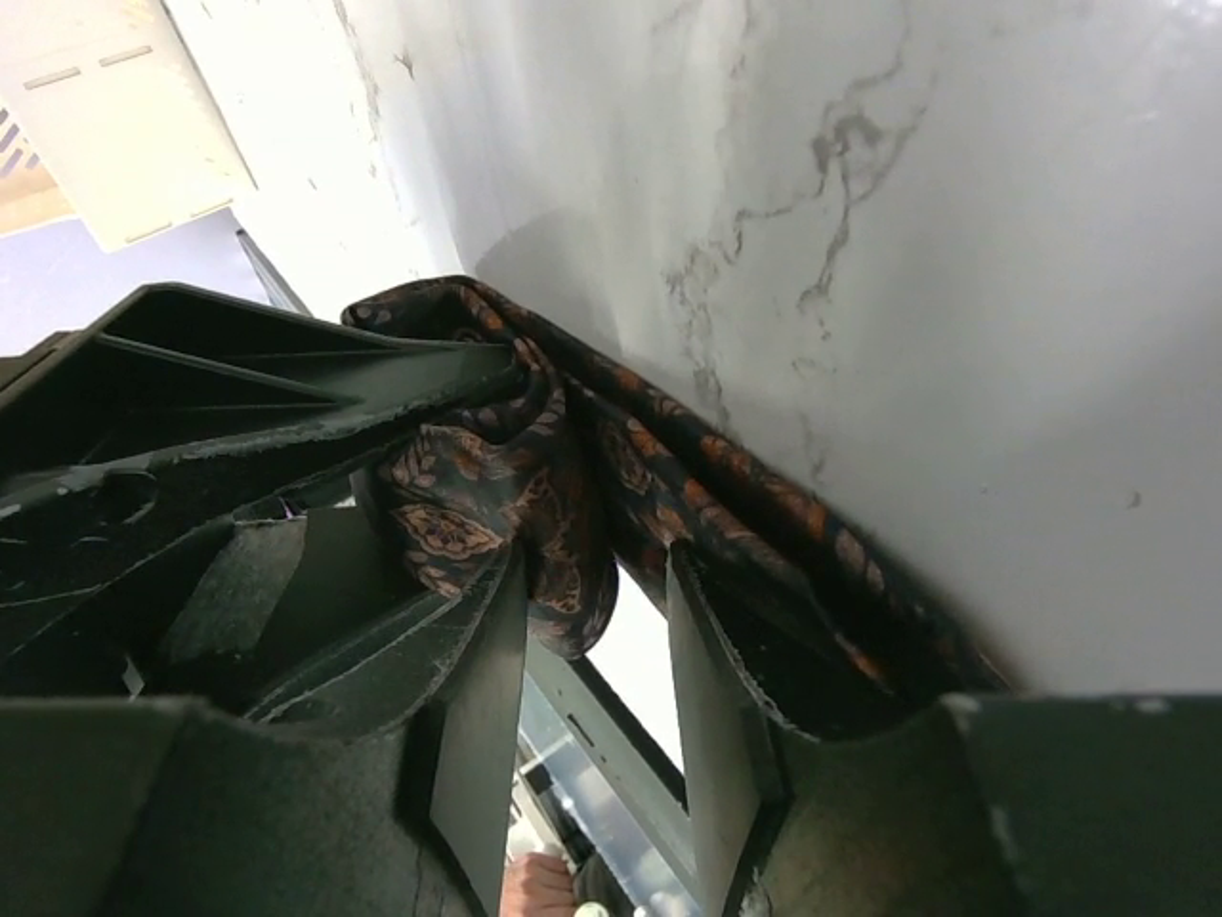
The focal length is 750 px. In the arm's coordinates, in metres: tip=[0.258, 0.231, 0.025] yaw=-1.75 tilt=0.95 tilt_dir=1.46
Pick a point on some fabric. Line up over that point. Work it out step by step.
Fabric: pixel (592, 469)
Going straight down, the gripper lands at: (597, 564)
Error right in the picture ≈ -0.015 m
Error up in the picture ≈ 0.009 m
Picture right, in the arm's axes = (cos(yaw), sin(yaw)) = (cos(-1.75), sin(-1.75)) = (-0.178, -0.984)
Picture up, in the arm's axes = (-sin(yaw), cos(yaw)) = (0.984, -0.178)
Move = error right · picture right + error up · picture up = -0.015 · (-0.178, -0.984) + 0.009 · (0.984, -0.178) = (0.012, 0.013) m
New position = tip + move = (0.258, 0.231) + (0.012, 0.013) = (0.270, 0.244) m
Length of the move = √(0.012² + 0.013²) = 0.018 m
Already lined up (within 0.02 m)? 0.018 < 0.02, so yes
